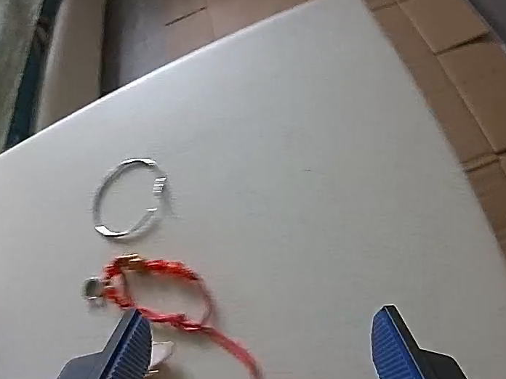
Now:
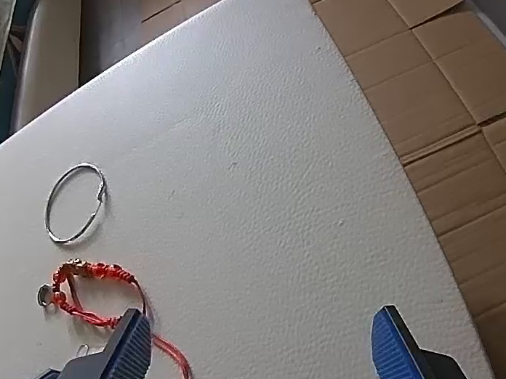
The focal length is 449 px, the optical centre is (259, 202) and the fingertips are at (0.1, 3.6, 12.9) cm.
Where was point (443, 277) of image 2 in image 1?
out of view
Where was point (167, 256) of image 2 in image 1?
[234, 255]
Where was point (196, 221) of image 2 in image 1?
[266, 222]
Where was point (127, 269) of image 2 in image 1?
[189, 266]
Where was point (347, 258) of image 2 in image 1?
[421, 266]
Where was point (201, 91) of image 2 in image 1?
[268, 95]
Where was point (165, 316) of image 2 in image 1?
[230, 315]
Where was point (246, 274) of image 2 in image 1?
[320, 276]
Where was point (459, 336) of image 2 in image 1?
out of view
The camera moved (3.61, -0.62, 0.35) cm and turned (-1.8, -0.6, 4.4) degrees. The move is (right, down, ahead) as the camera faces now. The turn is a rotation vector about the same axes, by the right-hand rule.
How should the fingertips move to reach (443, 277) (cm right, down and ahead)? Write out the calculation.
Match in image 1: out of view, so can't triangulate
Estimated depth: about 15.4 cm
Right of the camera: about 6.8 cm
Down from the camera: about 2.8 cm
From the fingertips = (right, down, depth) - fingertips = (6.8, 2.8, 15.4) - (0.1, 3.6, 12.9) = (6.7, -0.8, 2.5) cm
If I closed now, would that point be between the fingertips? no
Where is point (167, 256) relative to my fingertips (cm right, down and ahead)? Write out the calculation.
Match in image 1: (234, 255)
Lens distortion: small
Without the rotation = (234, 255) rotated by (1.8, 0.6, -4.4) degrees = (242, 242)
Disparity in x = 242 - 167 = 75 px
Pixels from centre = 242 - 259 = -17 px
Depth = (focal length * move right - pixels from centre * move ahead) / disparity = (449 * 3.61 - (-17) * 0.35) / 75 = (1620.89 - (-5.95)) / 75 = 1626.84 / 75 = 21.7 cm
Right of the camera = (x - centre x) * depth / focal length = (167 - 259) * 21.7 / 449 = -4.4 cm
Down from the camera = (y - centre y) * depth / focal length = (256 - 202) * 21.7 / 449 = 2.6 cm
From the fingertips = (right, down, depth) - fingertips = (-4.4, 2.6, 21.7) - (0.1, 3.6, 12.9) = (-4.5, -1.0, 8.8) cm
If I closed now, would that point be between the fingertips? no
